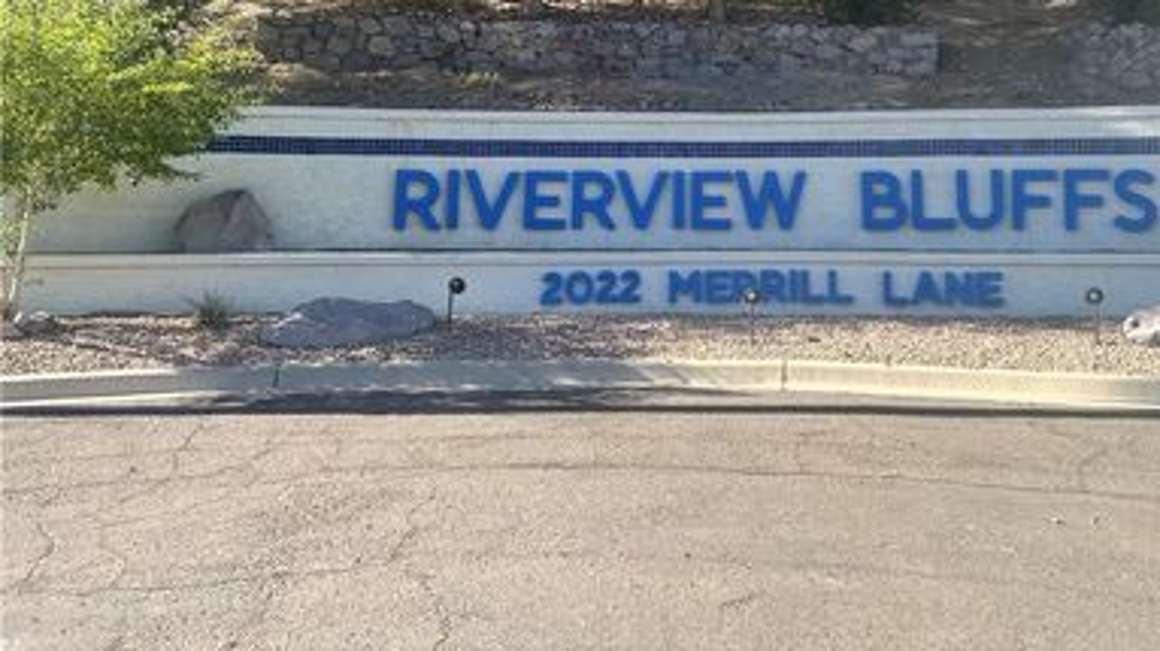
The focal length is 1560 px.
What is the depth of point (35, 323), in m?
11.398
